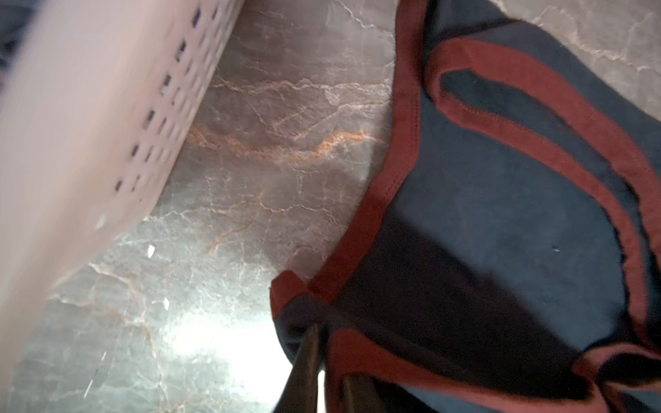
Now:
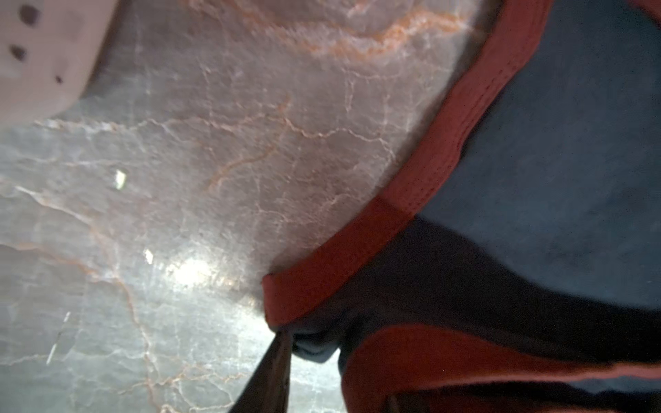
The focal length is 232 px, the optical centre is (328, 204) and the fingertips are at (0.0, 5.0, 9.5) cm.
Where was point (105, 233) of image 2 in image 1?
[138, 289]
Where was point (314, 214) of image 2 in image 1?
[282, 263]
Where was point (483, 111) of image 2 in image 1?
[394, 194]
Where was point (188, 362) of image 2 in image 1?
[191, 390]
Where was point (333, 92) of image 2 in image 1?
[289, 183]
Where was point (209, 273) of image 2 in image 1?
[209, 313]
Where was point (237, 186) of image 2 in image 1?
[228, 248]
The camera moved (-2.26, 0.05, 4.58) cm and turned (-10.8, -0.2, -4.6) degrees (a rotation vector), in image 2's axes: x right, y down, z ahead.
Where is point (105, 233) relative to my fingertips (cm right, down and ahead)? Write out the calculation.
In image 1: (138, 289)
Lens distortion: small
With the camera's turn undone = (138, 289) rotated by (10.8, 0.2, 4.6) degrees = (143, 228)
Parallax in x = 143 - 105 = 38 px
Pixels from centre = 143 - 328 = -185 px
Depth = (focal length * move right - pixels from centre * move ahead) / parallax = (232 * (-2.26) - (-185) * 4.58) / 38 = (-524.32 - (-847.3)) / 38 = 322.98 / 38 = 8.5 cm
Right of the camera = (x - centre x) * depth / focal length = (105 - 328) * 8.5 / 232 = -8.2 cm
Down from the camera = (y - centre y) * depth / focal length = (233 - 204) * 8.5 / 232 = 1.1 cm
From the fingertips = (right, down, depth) - fingertips = (-8.2, 1.1, 8.5) - (0.0, 5.0, 9.5) = (-8.2, -3.9, -1.0) cm
Would the fingertips close on that exact spot? no
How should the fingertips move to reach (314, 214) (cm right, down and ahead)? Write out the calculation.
In image 1: (282, 263)
Lens distortion: small
With the camera's turn undone = (282, 263) rotated by (10.8, 0.2, 4.6) degrees = (281, 214)
Parallax in x = 281 - 314 = -33 px
Pixels from centre = 281 - 328 = -47 px
Depth = (focal length * move right - pixels from centre * move ahead) / parallax = (232 * (-2.26) - (-47) * 4.58) / (-33) = (-524.32 - (-215.26)) / (-33) = -309.06 / (-33) = 9.4 cm
Right of the camera = (x - centre x) * depth / focal length = (314 - 328) * 9.4 / 232 = -0.6 cm
Down from the camera = (y - centre y) * depth / focal length = (214 - 204) * 9.4 / 232 = 0.4 cm
From the fingertips = (right, down, depth) - fingertips = (-0.6, 0.4, 9.4) - (0.0, 5.0, 9.5) = (-0.6, -4.6, -0.1) cm
Would the fingertips close on that exact spot? no
